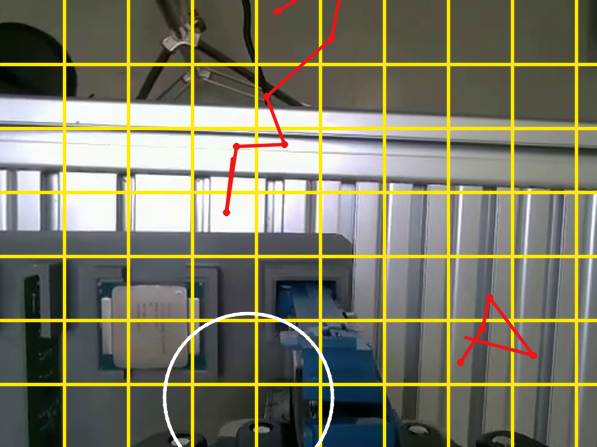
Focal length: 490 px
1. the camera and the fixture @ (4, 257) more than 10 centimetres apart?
yes
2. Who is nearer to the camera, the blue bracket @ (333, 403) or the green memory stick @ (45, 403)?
the blue bracket
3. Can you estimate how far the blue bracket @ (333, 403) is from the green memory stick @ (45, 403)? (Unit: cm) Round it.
approximately 18 centimetres
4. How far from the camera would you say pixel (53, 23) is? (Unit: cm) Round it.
approximately 103 centimetres
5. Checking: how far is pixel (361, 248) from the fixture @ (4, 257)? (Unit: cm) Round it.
approximately 19 centimetres
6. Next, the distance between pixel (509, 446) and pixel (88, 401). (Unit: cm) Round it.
approximately 21 centimetres
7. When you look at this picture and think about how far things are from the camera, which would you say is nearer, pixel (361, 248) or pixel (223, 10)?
pixel (361, 248)
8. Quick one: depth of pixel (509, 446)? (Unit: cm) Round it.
approximately 10 centimetres
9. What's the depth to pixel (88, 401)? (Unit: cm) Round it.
approximately 24 centimetres
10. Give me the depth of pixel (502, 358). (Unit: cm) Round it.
approximately 28 centimetres
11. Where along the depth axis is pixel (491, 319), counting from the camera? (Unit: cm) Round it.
approximately 28 centimetres
